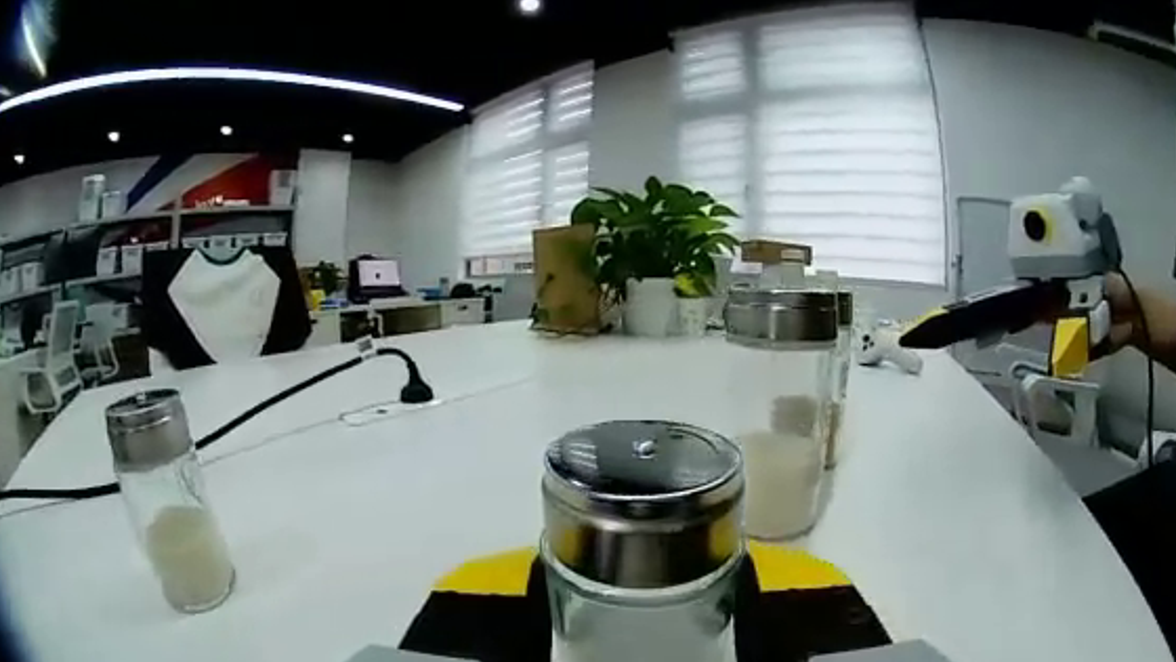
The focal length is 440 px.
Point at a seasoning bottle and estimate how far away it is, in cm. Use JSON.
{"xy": [643, 541], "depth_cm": 7.7}
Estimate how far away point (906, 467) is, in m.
0.27
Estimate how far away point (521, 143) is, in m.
3.42
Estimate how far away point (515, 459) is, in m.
0.30
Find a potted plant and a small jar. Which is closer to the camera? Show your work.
Potted plant: at (658, 236), depth ≈ 92.2 cm
Small jar: at (784, 328), depth ≈ 18.1 cm
Depths: 18.1 < 92.2
Closer to the camera: small jar
